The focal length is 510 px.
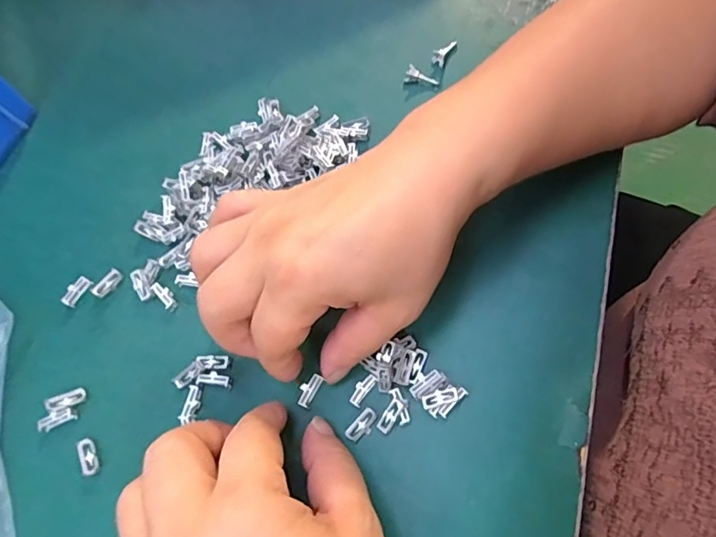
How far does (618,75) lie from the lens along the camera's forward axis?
214 millimetres

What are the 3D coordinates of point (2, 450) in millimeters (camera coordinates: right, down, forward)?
(-170, 88, 270)

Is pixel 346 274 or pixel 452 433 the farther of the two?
pixel 452 433

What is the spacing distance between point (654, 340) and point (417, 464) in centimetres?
12.1

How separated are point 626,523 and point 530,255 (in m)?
0.128

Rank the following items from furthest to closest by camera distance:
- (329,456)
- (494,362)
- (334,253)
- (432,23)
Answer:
1. (432,23)
2. (494,362)
3. (329,456)
4. (334,253)

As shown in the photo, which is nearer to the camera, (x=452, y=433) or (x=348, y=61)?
(x=452, y=433)

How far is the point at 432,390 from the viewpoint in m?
0.236

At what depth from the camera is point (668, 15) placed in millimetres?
215

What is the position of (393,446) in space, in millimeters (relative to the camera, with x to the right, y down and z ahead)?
(17, 82, 235)

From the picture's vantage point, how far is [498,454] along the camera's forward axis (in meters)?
0.227

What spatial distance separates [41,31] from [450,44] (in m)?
0.284

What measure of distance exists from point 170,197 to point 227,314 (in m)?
0.108

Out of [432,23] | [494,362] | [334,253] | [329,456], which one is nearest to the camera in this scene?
[334,253]

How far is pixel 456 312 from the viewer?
0.255 m

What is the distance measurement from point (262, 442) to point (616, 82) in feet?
0.689

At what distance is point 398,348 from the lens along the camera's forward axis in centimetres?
24.5

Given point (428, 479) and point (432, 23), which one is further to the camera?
point (432, 23)

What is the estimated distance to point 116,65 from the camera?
14.25 inches

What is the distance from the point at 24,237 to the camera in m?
0.319

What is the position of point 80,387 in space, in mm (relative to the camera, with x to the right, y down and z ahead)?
(-138, 60, 276)

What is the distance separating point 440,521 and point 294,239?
0.450 ft

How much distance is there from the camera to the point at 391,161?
0.206m
